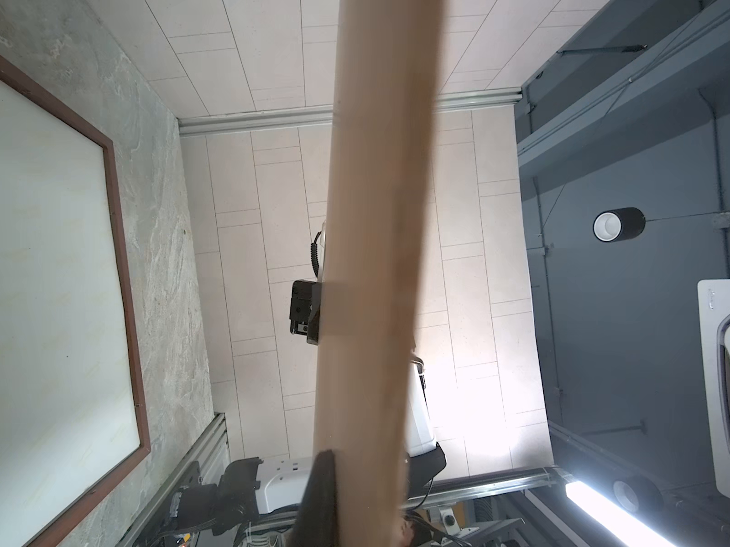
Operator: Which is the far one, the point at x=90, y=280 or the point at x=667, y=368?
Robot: the point at x=667, y=368
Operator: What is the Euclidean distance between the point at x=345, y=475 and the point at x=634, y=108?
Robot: ~89.2 in
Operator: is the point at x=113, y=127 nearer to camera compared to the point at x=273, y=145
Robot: yes
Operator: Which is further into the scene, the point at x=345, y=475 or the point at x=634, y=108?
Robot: the point at x=634, y=108
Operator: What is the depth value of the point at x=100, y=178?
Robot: ~15.3 in
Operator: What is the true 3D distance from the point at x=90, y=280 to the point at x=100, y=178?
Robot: ~5.5 in
